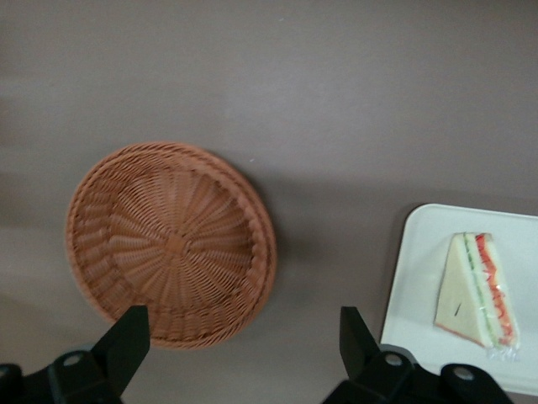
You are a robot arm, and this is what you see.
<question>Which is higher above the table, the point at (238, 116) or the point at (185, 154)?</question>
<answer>The point at (185, 154).</answer>
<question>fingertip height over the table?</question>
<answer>30.6 centimeters.</answer>
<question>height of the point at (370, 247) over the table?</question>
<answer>0.0 centimeters.</answer>
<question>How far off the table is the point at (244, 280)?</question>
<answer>1.8 centimeters.</answer>
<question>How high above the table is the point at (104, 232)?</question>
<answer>1.8 centimeters.</answer>
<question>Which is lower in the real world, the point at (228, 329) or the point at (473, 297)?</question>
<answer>The point at (228, 329).</answer>
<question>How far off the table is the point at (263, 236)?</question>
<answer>5.2 centimeters.</answer>
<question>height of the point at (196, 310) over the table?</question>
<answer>1.7 centimeters.</answer>
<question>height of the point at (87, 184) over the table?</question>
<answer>5.6 centimeters.</answer>
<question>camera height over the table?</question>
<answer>45.3 centimeters.</answer>
